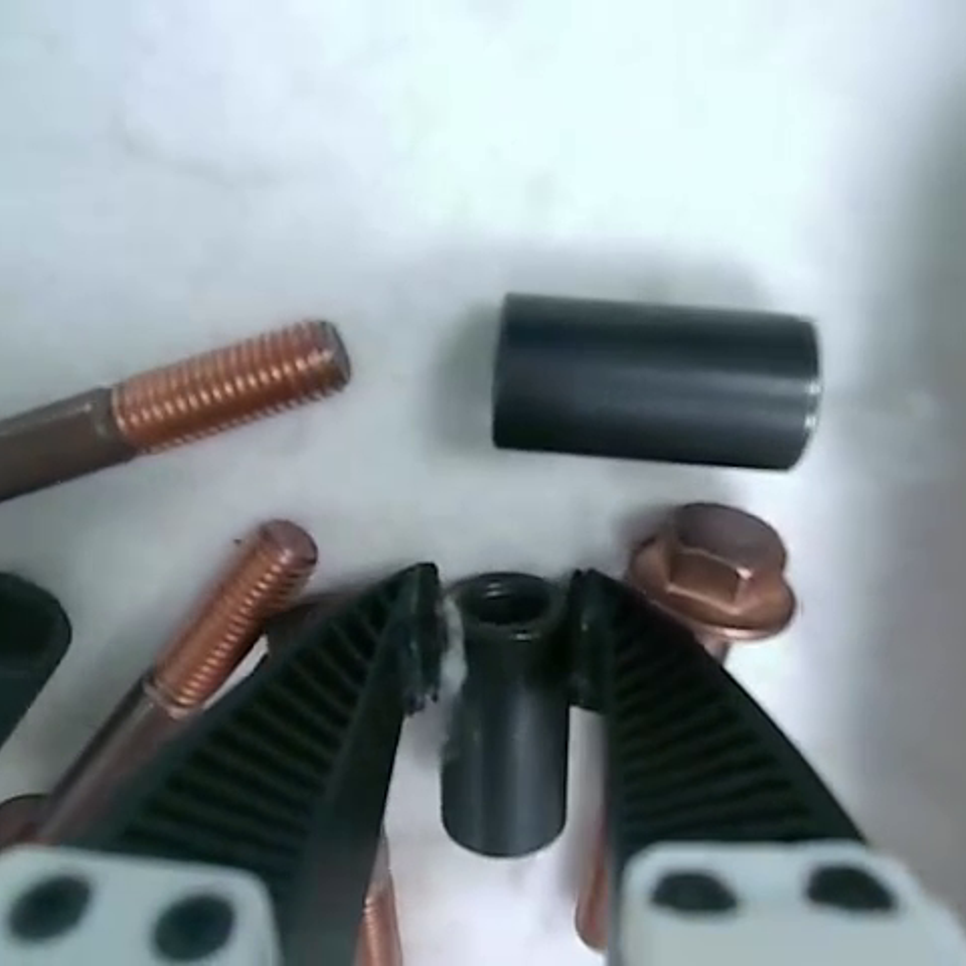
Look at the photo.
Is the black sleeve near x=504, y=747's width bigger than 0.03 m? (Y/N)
N
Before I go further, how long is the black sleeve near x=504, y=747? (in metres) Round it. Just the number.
0.04
